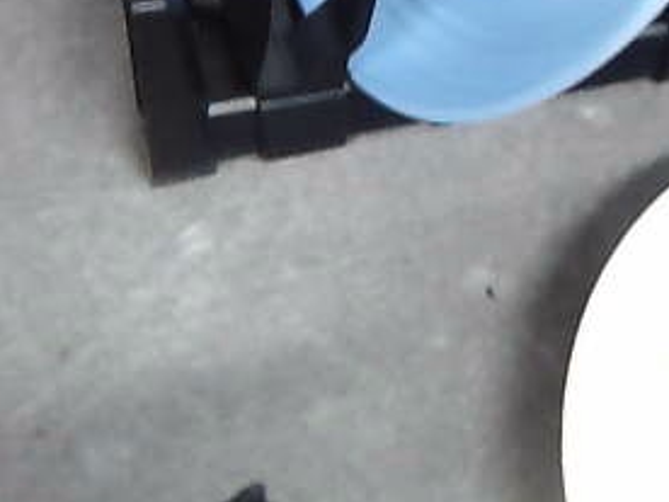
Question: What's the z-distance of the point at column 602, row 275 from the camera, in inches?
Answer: 11.4 in.

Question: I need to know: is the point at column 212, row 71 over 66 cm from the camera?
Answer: Nope.

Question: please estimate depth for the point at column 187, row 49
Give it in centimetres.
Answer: 26.2 cm.

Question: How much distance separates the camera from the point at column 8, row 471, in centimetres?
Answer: 28.0 cm.

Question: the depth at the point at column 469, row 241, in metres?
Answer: 0.313 m.

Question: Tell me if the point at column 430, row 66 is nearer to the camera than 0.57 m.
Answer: Yep.

